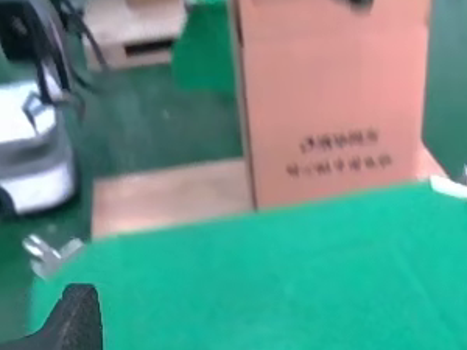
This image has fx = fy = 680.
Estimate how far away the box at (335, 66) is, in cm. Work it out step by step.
True size ≈ 42.3 cm
Edge pixels: (237, 81), (426, 54)
Apparent size = √((426 - 237)² + (81 - 54)²) = 191 px
Depth = focal length × true size / apparent size = 680 × 42.3 / 191 = 150.6 cm
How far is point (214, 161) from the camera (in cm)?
241.5
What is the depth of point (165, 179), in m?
2.299
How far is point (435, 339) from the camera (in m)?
0.716
